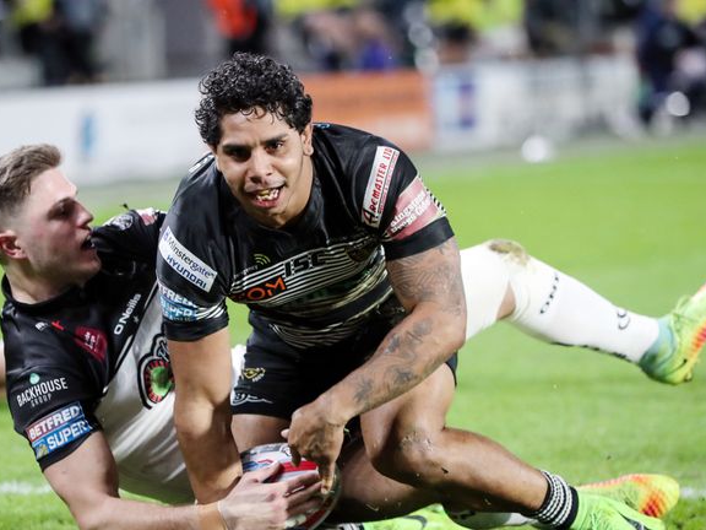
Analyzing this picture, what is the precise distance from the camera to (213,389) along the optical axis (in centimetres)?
432

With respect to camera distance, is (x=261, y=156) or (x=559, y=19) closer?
(x=261, y=156)

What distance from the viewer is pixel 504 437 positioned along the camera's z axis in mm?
6410

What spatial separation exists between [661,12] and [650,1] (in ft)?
4.56

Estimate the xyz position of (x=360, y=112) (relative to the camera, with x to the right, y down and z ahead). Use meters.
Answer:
(0.12, -2.24, 20.30)

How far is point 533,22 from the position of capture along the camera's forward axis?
79.8 feet

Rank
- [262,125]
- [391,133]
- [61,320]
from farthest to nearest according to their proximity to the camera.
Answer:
[391,133]
[61,320]
[262,125]

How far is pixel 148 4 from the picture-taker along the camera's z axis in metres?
19.9

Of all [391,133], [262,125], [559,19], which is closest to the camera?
[262,125]

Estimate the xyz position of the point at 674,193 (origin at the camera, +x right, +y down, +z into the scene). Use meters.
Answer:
(3.68, -0.82, 15.89)

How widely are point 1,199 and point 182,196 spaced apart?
2.97 ft

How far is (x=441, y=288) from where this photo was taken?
13.8ft

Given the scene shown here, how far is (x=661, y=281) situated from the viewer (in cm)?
1024

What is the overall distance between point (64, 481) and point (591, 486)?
1.93 meters

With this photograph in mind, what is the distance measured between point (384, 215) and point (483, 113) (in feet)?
59.5

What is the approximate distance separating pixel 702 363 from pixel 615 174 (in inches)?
405

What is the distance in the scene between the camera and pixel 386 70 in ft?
71.4

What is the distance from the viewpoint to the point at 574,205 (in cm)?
1511

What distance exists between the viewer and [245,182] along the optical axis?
412cm

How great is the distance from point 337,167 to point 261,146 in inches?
13.2

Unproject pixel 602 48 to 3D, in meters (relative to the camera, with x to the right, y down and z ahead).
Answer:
(4.44, -3.85, 24.75)

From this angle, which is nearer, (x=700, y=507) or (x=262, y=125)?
(x=262, y=125)
